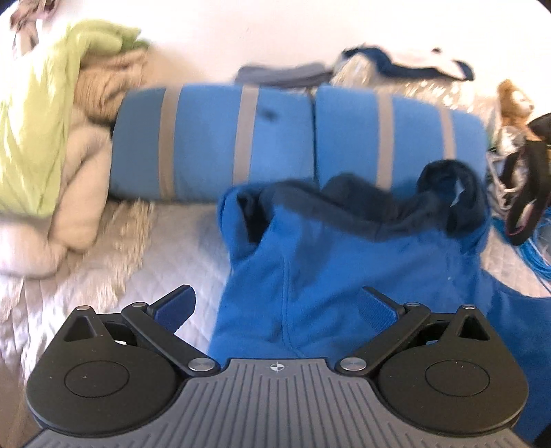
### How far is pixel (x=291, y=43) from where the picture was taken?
78.9 cm

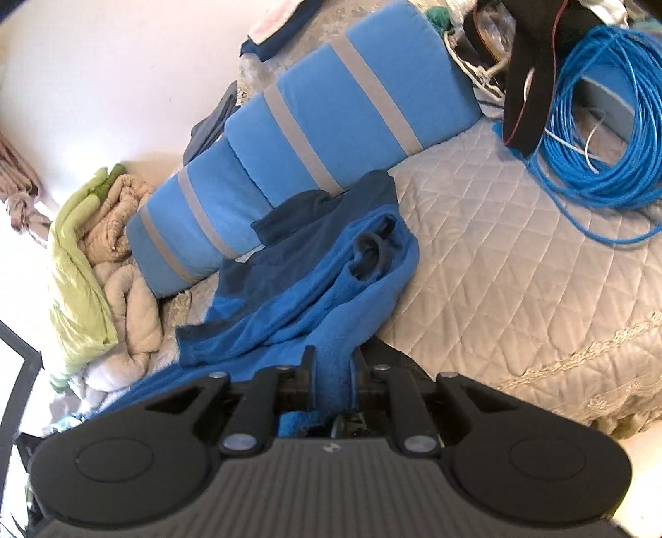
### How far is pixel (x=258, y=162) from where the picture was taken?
77.6 cm

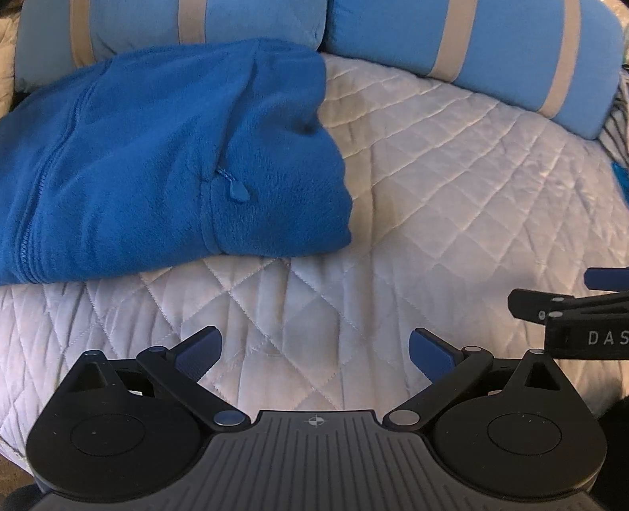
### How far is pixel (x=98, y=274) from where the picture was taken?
17.1 cm

